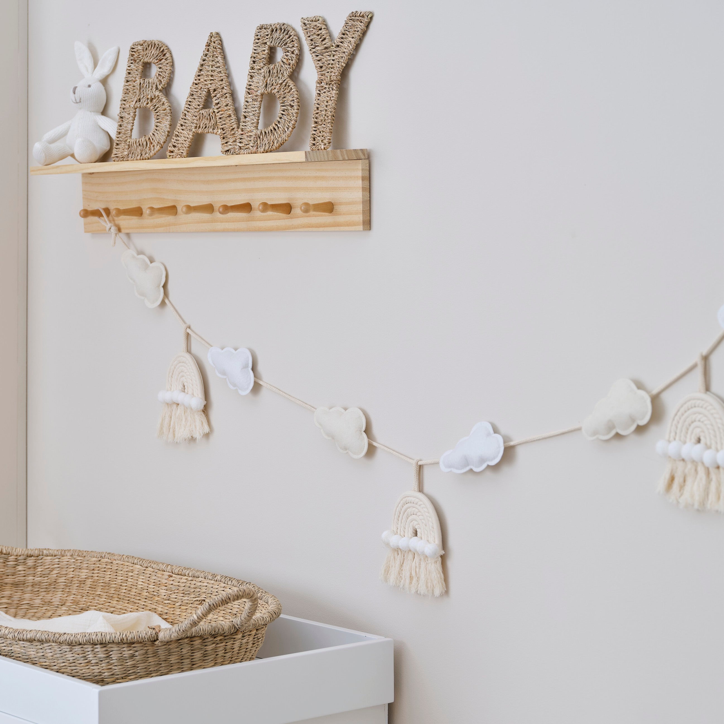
Say the depth of the wooden shelf board.
[A] 1.19 m
[B] 4.77 m
[C] 2.39 m
[C] 2.39 m
Work out how far the woven seagrass baby sign at pixel [224, 94] is from the wooden shelf board at pixel [206, 163].
[A] 0.18 m
[B] 0.26 m
[A] 0.18 m
Quick question, how long is the macrame rainbow at pixel [414, 546]?
[A] 0.23 m
[B] 0.15 m
[B] 0.15 m
